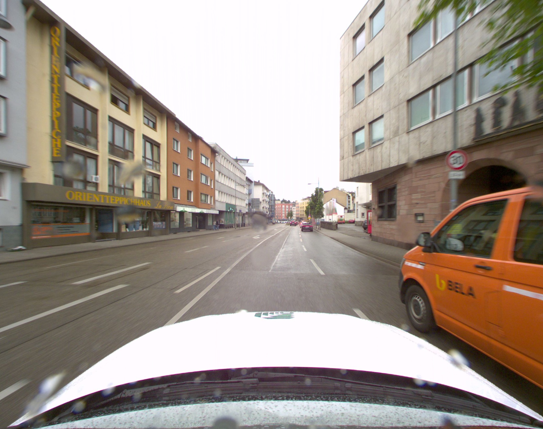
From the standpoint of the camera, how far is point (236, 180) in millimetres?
54487

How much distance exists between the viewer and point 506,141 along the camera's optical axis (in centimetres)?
855

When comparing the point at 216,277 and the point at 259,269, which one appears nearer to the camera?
the point at 216,277

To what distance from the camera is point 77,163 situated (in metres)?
16.0

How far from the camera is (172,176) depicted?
89.0 feet

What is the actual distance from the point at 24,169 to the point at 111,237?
24.4 feet

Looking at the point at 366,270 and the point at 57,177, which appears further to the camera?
the point at 57,177

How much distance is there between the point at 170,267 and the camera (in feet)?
26.8

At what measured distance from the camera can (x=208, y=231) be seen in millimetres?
35275

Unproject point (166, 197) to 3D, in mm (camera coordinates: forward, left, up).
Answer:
(26101, 11379, 1829)

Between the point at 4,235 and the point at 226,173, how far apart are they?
36.9 metres

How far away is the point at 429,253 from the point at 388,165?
11697mm

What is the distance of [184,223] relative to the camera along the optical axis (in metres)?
35.1

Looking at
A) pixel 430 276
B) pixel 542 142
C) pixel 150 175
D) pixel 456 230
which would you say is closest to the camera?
pixel 456 230

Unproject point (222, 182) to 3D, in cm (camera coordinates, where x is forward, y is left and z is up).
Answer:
(4533, 928, 597)

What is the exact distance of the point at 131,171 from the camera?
21165 millimetres

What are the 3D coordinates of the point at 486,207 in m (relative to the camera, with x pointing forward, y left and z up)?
(2.54, -2.27, 0.07)

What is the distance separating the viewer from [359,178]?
57.3ft

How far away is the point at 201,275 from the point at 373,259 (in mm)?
7244

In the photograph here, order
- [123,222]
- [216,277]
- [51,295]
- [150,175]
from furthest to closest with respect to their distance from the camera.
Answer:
[150,175]
[123,222]
[216,277]
[51,295]

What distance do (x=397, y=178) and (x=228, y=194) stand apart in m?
38.9

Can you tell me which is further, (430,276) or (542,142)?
(542,142)

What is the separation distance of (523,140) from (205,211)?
104ft
